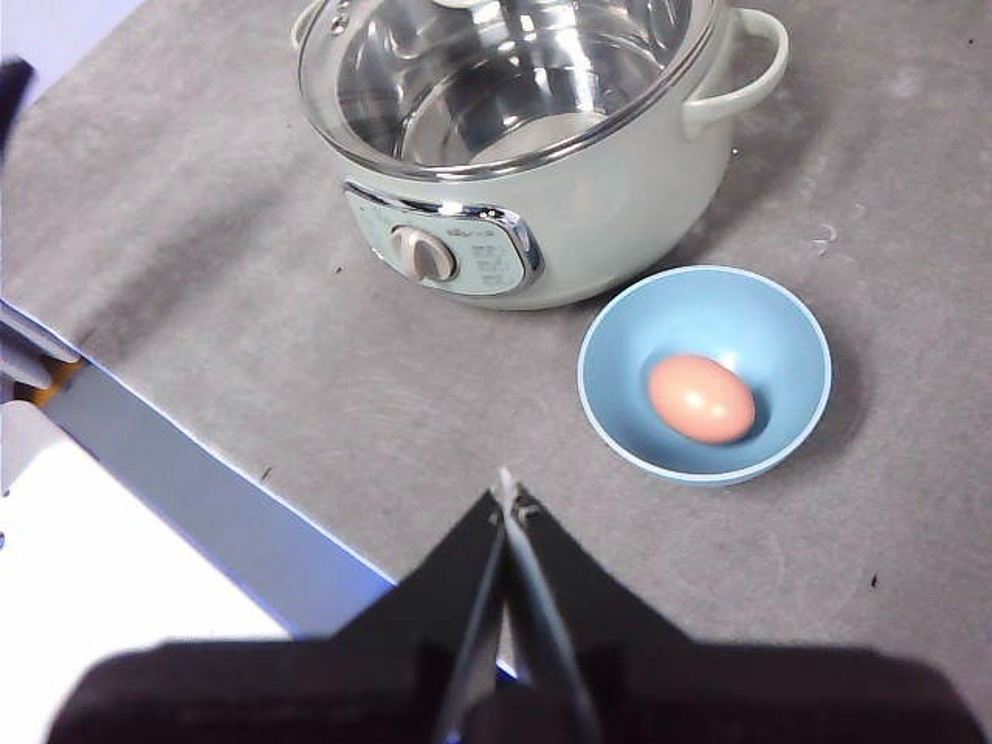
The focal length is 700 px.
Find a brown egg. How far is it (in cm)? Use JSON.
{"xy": [704, 399], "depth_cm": 35.7}
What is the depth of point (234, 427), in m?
0.466
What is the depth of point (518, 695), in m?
0.073
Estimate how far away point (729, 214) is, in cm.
45.0
